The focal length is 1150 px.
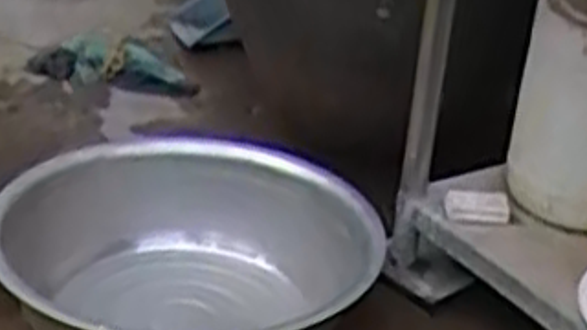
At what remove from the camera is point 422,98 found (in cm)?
190.8

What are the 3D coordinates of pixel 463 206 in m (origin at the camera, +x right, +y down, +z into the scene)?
(0.278, 0.069, 1.913)

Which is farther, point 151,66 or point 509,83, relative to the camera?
point 151,66

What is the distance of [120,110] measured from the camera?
2.48 meters

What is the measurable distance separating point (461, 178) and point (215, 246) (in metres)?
0.45

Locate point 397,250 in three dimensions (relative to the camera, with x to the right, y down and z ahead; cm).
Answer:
(18.0, 14.9, 201.4)

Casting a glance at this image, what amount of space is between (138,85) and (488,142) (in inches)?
33.91

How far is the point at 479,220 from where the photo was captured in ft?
6.37

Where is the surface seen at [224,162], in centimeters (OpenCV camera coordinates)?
(-12.0, -0.5, 200.4)

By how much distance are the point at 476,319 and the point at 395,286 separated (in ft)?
0.50

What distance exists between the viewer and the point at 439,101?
1.92 m

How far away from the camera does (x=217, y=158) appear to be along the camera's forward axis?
1995 mm

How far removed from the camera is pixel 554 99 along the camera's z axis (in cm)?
187.9

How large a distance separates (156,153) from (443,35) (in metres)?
0.55

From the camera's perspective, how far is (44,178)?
199.0 cm

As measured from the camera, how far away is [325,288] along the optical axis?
6.716 feet

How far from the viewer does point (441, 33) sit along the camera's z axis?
6.016ft

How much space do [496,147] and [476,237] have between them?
0.583ft

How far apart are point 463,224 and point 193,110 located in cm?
83.9
